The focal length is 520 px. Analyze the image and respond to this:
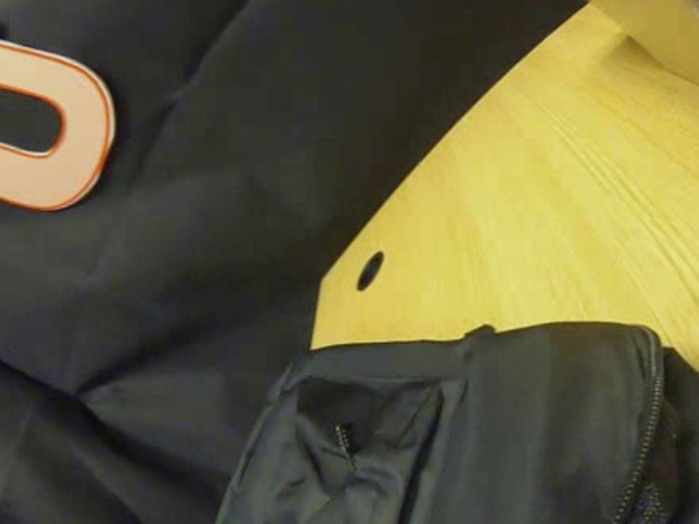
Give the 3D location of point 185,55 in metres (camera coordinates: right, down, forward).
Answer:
(-0.210, -0.291, 0.563)

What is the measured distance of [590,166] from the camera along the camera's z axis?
31.9cm

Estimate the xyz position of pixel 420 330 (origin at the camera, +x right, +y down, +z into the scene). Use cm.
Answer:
(5.7, 6.3, 41.2)

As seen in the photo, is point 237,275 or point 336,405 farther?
point 237,275

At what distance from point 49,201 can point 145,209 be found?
0.531ft

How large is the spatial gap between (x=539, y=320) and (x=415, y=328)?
14.7 centimetres

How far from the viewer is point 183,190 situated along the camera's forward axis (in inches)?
27.41

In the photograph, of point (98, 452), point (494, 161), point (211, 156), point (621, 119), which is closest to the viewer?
point (621, 119)

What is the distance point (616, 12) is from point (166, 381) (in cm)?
96.1

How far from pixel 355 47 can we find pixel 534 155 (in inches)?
11.70

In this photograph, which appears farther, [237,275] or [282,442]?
[237,275]

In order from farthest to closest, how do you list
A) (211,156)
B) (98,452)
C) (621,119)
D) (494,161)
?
(98,452) > (211,156) > (494,161) > (621,119)

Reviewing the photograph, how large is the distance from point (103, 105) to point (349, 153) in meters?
0.342

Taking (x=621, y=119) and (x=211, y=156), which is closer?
(x=621, y=119)

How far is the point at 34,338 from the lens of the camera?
841 millimetres

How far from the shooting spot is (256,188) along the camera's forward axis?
27.66 inches

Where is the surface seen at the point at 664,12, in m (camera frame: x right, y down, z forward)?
(0.133, -0.146, 0.185)

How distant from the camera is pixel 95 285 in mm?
786

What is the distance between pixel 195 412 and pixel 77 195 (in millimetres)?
517

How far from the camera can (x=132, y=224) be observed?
72.3 cm

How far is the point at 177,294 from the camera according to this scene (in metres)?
0.817

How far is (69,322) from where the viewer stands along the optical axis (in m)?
0.828

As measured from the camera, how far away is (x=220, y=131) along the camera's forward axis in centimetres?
63.9
